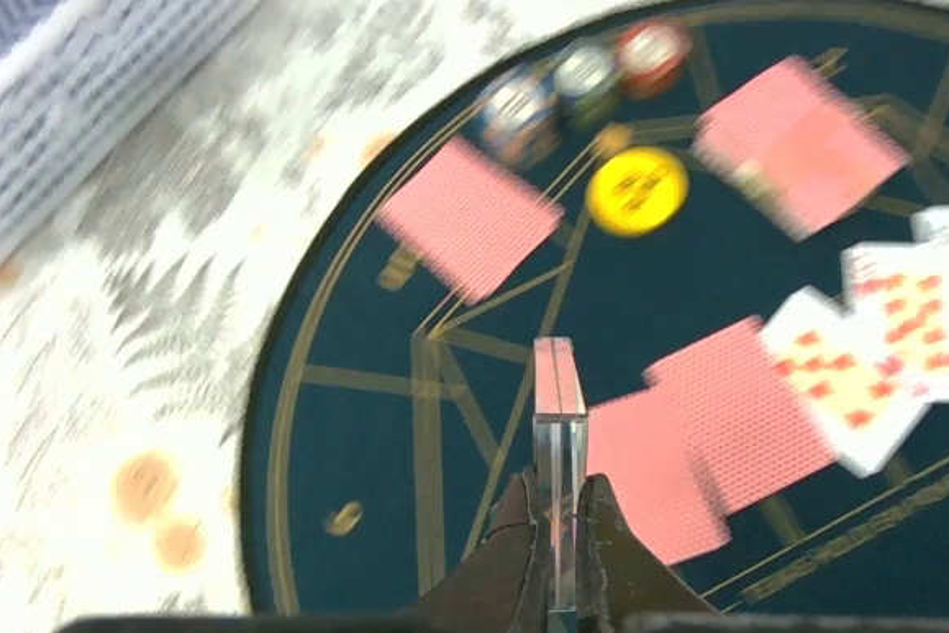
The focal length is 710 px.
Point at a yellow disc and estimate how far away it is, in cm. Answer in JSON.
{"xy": [636, 192], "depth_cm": 40.7}
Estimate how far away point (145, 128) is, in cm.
45.6
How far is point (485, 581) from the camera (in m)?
0.09
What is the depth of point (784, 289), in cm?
38.7
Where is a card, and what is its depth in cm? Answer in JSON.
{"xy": [840, 369], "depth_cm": 37.1}
